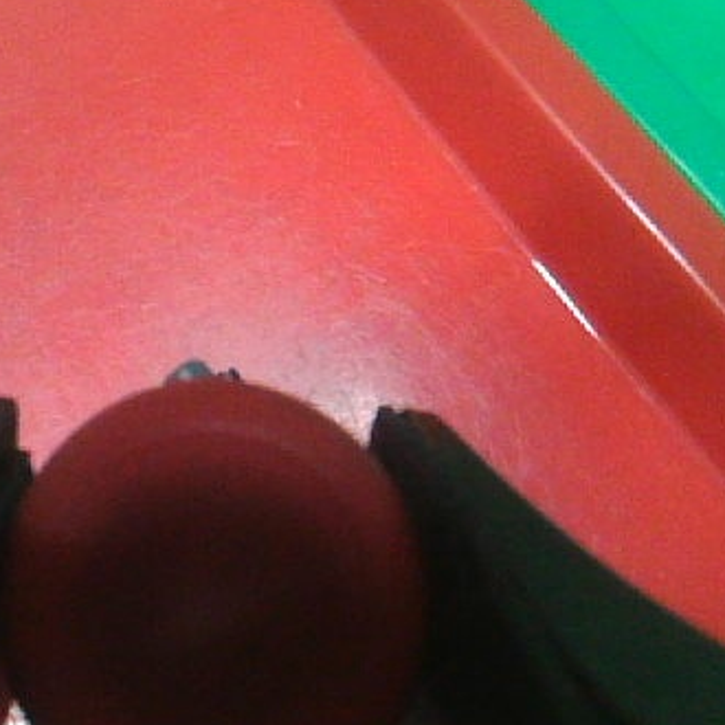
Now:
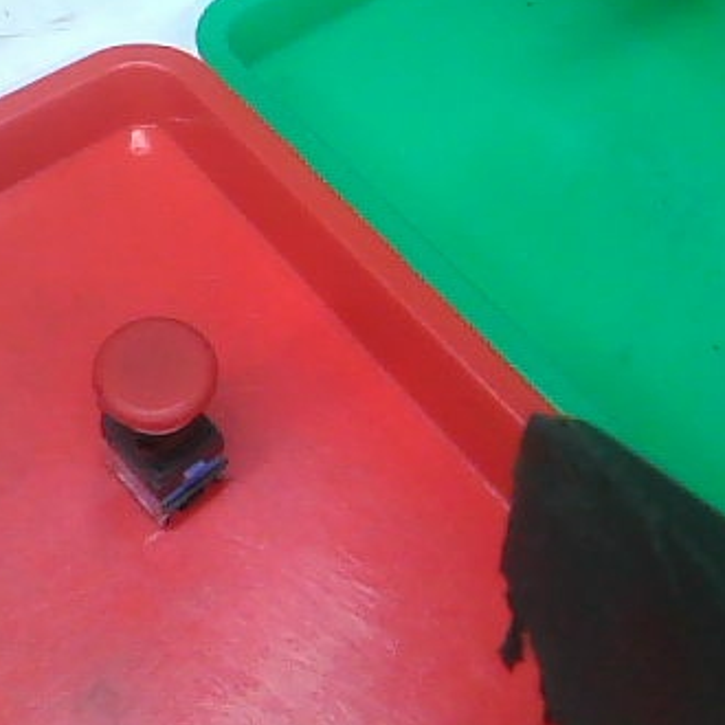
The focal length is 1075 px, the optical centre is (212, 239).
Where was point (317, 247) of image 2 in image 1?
[487, 99]
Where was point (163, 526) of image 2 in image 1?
hidden
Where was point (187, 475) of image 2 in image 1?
hidden
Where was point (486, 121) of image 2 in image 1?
out of view
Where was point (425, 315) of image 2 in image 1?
[692, 253]
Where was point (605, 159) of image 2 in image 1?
out of view
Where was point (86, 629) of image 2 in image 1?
out of view
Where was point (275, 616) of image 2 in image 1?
out of view
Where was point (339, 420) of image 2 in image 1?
[513, 407]
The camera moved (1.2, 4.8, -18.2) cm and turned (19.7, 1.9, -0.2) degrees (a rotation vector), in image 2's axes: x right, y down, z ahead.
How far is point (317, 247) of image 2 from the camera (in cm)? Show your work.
In image 1: (487, 99)
Lens distortion: small
With the camera's turn undone = (487, 99) rotated by (-19.7, -1.9, 0.2) degrees = (453, 474)
Parallax in y = 474 - 247 = 227 px
Pixels from centre = 474 - 239 = 235 px
Depth = (focal length * move down - pixels from centre * move ahead) / parallax = (1075 * 4.8 - 235 * (-18.2)) / 227 = (5160 - (-4277)) / 227 = 9437 / 227 = 41.6 cm
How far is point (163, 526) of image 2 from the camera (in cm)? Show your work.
In image 1: hidden, so can't triangulate
Estimated depth: about 36.9 cm
